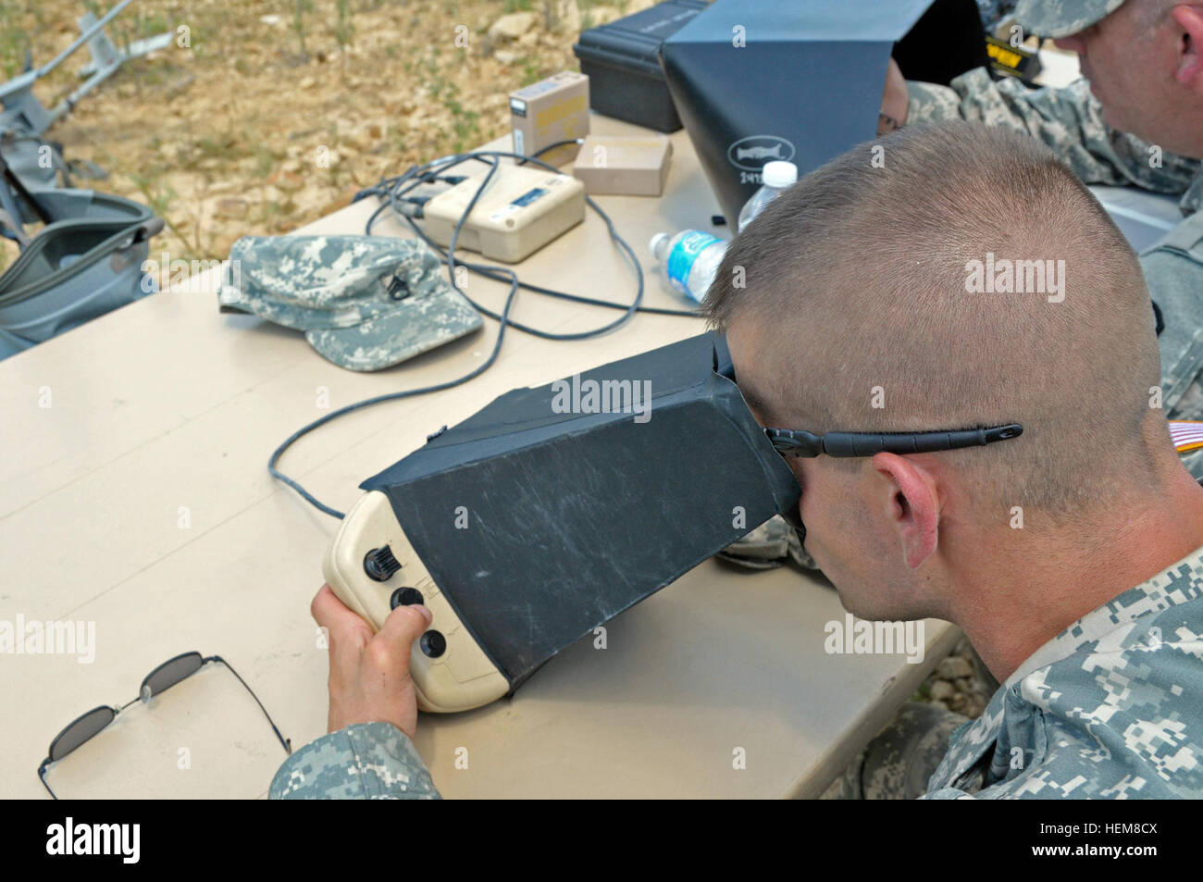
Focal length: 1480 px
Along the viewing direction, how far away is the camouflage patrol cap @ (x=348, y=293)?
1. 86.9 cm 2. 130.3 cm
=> 2.
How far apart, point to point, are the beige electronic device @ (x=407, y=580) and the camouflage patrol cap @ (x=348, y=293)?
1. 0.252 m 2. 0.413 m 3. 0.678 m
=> 2.
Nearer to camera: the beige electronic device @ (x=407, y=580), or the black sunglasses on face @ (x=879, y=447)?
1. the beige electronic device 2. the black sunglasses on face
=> 2.
